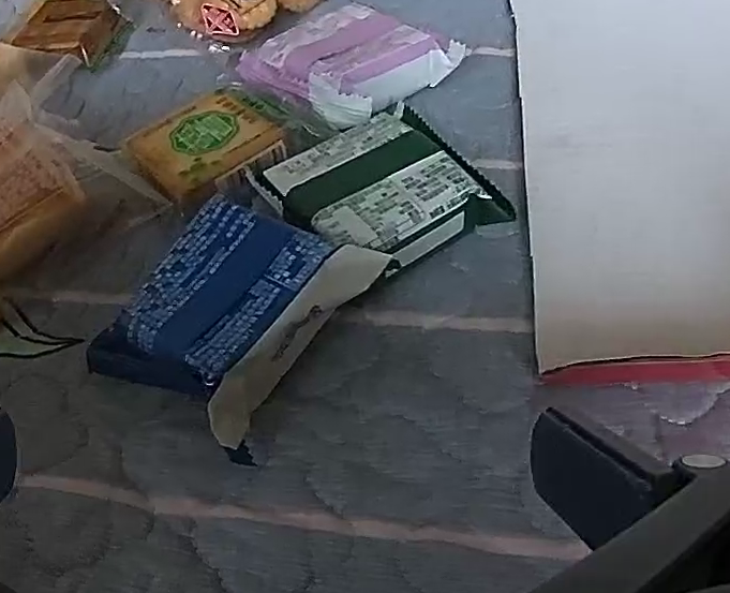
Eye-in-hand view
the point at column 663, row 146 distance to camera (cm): 24.5
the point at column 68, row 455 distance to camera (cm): 18.7
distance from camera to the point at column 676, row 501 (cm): 8.3
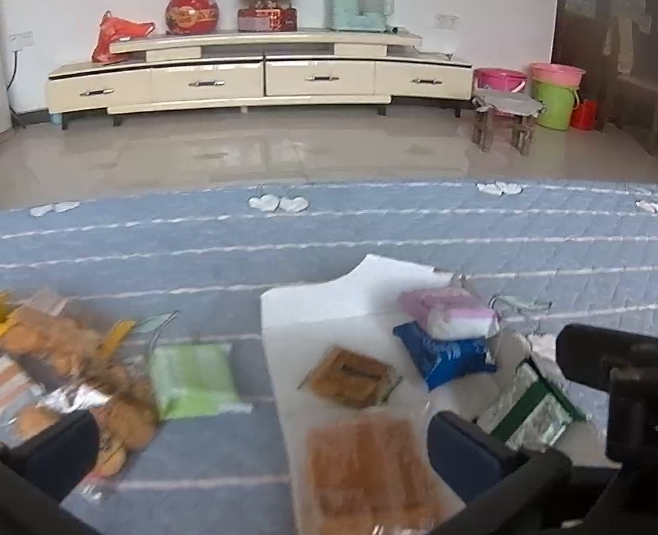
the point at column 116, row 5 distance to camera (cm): 229.9
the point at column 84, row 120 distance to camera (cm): 249.8
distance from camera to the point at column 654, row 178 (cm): 230.9
